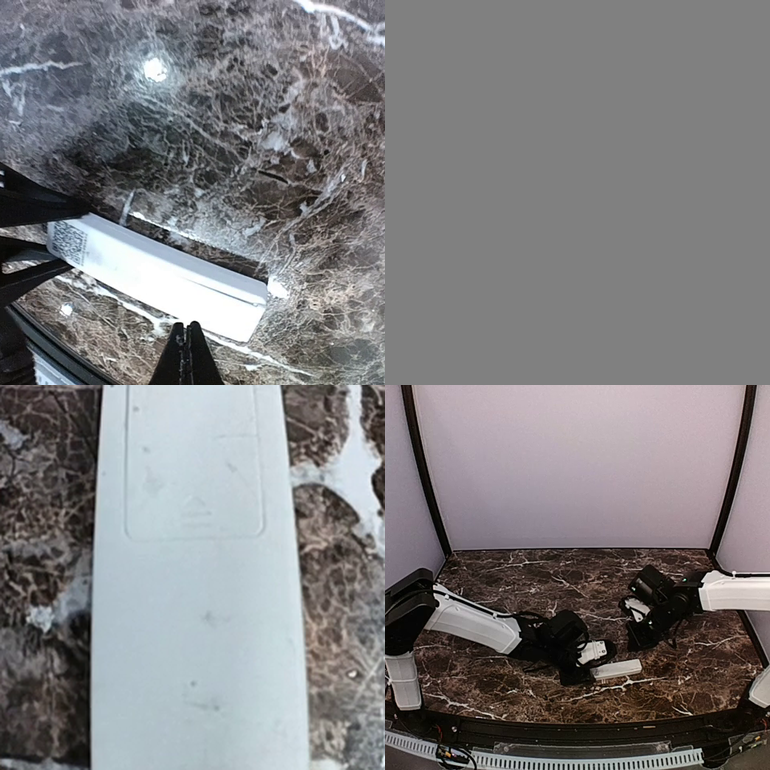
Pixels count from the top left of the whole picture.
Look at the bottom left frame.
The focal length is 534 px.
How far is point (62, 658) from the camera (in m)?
0.106
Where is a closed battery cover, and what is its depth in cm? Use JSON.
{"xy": [191, 430], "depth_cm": 9.3}
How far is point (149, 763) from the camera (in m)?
0.081
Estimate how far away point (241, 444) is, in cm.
9.2
